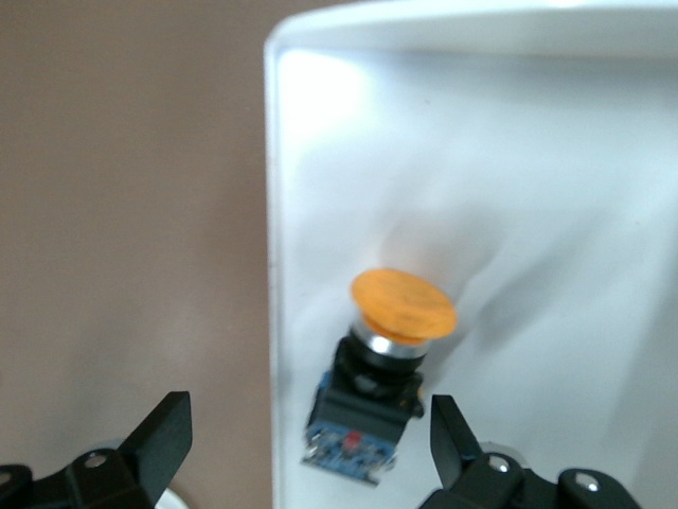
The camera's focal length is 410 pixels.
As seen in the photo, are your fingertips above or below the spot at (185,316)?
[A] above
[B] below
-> B
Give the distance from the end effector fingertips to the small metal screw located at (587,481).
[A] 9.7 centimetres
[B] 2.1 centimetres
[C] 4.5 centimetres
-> A
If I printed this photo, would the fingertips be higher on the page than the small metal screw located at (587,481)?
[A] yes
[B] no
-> A
